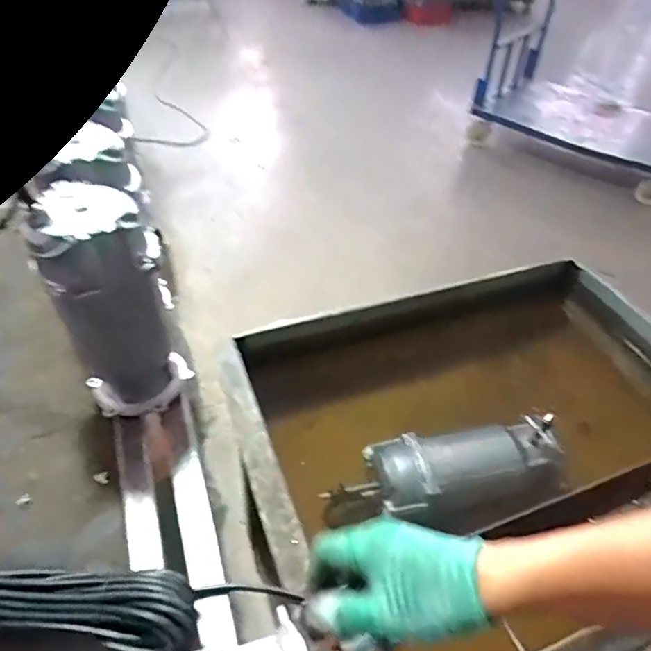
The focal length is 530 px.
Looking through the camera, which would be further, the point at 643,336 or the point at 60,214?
the point at 643,336

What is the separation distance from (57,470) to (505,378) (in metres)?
0.78

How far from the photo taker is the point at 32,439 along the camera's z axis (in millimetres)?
720

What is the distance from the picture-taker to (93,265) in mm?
571

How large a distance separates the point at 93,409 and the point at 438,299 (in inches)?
23.92

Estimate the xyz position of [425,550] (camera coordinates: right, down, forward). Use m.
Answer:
(0.071, 0.159, 0.371)

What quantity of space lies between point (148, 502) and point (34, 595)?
0.15 m

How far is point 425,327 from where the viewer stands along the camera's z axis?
40.46 inches

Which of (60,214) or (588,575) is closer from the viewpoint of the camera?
(588,575)

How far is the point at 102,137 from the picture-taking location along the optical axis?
0.74 metres

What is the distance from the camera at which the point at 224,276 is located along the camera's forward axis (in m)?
2.25

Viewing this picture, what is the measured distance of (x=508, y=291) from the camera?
1072 mm

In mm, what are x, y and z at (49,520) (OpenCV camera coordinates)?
(-333, 236, 635)

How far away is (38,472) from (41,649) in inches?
8.87

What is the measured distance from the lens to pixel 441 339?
1.04 m

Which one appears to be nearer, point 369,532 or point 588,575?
point 588,575

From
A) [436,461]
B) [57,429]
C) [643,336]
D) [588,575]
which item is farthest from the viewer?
[643,336]

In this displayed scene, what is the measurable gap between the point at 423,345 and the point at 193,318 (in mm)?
1265

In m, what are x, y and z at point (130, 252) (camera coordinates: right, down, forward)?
(-0.219, -0.082, 0.589)

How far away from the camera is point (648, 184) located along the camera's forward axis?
8.127 ft

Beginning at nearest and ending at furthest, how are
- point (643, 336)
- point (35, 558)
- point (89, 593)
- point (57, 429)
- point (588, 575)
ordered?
point (588, 575)
point (89, 593)
point (35, 558)
point (57, 429)
point (643, 336)

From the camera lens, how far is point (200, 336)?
2087mm

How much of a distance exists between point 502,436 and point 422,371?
26.0 centimetres
